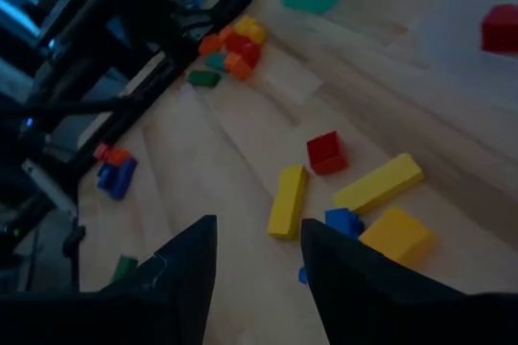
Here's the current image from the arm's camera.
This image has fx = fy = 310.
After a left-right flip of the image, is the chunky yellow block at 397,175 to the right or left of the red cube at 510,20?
right
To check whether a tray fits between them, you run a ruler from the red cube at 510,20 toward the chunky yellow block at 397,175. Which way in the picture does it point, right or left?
left
